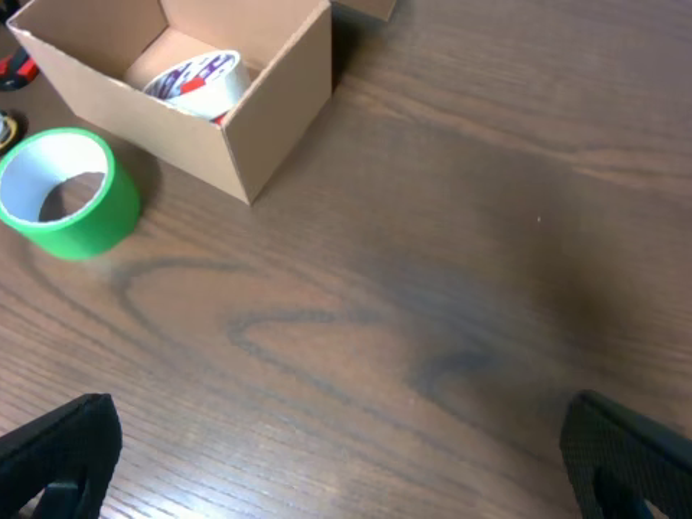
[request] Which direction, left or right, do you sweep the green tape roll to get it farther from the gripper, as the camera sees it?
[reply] left
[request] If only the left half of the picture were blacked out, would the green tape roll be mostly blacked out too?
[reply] yes
